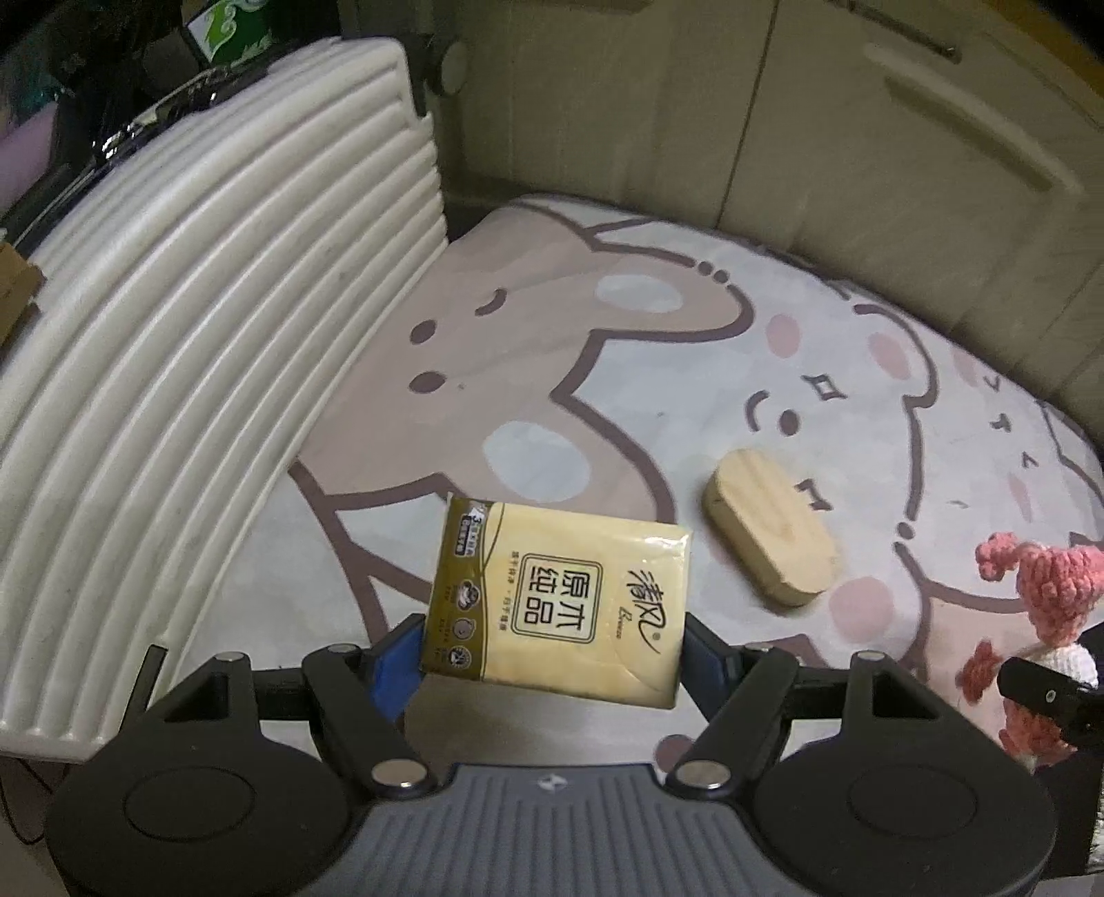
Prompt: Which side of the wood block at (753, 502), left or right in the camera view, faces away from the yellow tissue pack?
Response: Right.

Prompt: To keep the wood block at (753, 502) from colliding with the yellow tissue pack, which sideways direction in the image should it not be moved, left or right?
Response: Left.

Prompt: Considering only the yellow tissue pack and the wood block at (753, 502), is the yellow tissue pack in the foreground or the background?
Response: The foreground.

